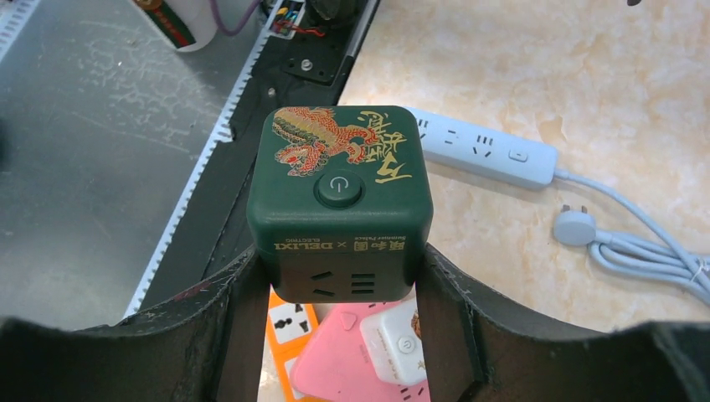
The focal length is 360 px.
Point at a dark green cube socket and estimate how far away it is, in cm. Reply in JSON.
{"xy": [341, 208], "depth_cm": 10.5}
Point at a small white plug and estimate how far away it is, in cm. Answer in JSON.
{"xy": [575, 224], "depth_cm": 34.4}
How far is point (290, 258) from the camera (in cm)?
11.4
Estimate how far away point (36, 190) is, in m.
0.439
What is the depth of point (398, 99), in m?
0.431
